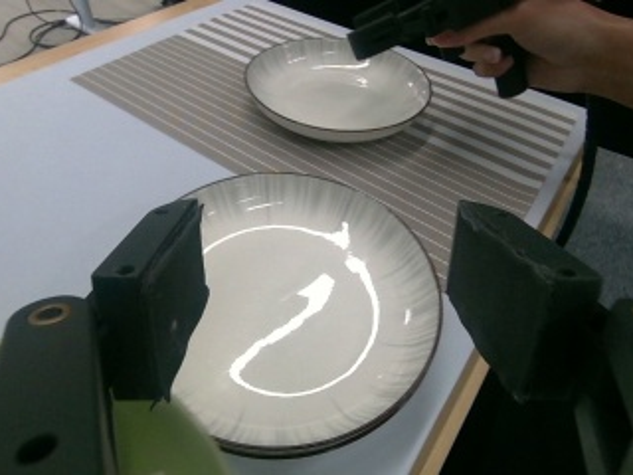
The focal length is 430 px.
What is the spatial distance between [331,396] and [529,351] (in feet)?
0.531

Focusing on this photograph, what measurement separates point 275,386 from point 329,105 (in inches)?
11.51

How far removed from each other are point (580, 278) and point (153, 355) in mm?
74

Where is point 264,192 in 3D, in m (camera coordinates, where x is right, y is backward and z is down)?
(-0.037, -0.301, -0.031)

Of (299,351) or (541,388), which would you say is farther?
(299,351)

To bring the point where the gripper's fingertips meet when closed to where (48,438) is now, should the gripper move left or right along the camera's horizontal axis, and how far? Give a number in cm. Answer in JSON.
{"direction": "left", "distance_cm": 3.7}

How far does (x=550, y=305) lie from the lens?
0.240ft

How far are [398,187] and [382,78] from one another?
160 millimetres

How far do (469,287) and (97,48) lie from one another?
21.37 inches

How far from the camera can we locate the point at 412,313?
0.824 ft

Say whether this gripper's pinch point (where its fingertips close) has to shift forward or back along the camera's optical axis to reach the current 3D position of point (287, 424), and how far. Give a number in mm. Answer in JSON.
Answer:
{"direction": "forward", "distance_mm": 97}

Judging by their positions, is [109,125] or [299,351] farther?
[109,125]

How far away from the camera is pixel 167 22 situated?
0.547 metres

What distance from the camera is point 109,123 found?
15.47 inches

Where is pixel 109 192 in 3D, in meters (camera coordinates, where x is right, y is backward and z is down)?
(-0.164, -0.333, -0.035)

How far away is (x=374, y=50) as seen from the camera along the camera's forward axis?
1.118 feet

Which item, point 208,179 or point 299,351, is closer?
point 299,351

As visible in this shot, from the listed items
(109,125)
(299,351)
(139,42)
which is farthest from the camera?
(139,42)

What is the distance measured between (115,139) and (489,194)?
0.330 metres

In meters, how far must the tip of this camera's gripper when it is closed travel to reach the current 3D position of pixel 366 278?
0.171

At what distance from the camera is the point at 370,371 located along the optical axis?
0.766 ft

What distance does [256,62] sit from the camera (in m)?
0.428

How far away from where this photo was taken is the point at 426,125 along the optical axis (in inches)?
16.74

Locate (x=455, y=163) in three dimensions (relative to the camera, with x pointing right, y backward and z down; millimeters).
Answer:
(125, -389, -67)

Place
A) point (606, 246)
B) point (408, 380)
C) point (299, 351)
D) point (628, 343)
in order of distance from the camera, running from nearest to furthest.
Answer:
point (628, 343) → point (408, 380) → point (299, 351) → point (606, 246)

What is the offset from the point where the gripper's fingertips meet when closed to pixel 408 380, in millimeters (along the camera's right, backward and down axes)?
(39, -99, 68)

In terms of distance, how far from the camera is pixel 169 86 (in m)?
0.443
